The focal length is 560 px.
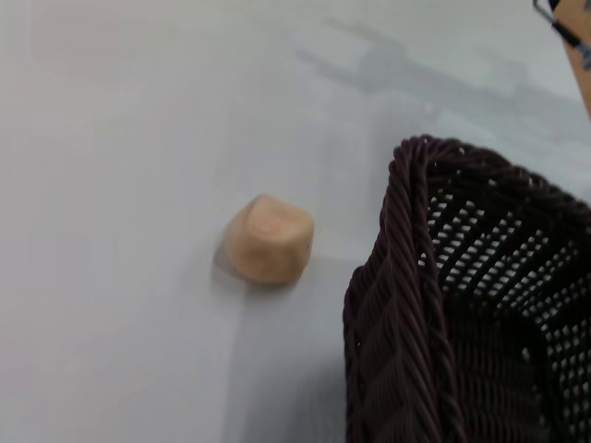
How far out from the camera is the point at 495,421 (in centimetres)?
37.4

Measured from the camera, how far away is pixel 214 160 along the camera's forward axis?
1.508 ft

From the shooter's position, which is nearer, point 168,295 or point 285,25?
point 168,295

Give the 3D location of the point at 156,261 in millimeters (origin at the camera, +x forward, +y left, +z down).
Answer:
(393, 93, 26)

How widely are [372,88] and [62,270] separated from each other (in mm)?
348

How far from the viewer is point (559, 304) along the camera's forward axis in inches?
15.87

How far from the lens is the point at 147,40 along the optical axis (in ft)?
1.707

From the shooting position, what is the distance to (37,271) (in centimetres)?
36.8

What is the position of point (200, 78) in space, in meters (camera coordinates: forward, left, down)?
(0.510, 0.080, -0.131)

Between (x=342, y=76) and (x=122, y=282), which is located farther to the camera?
(x=342, y=76)

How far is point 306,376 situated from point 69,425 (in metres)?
0.146

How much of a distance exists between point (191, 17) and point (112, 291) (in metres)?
0.308

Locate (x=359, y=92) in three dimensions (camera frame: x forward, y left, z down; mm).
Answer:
(560, -70, -131)

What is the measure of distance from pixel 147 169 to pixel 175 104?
0.077m

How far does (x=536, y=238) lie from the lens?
38.7 cm

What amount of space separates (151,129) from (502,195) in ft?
0.898

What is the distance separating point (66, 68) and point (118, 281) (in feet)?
0.684

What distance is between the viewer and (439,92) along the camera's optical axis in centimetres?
59.3

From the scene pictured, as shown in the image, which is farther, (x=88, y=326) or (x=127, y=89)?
(x=127, y=89)

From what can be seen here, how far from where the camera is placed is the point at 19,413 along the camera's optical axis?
12.50 inches

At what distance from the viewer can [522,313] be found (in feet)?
1.388
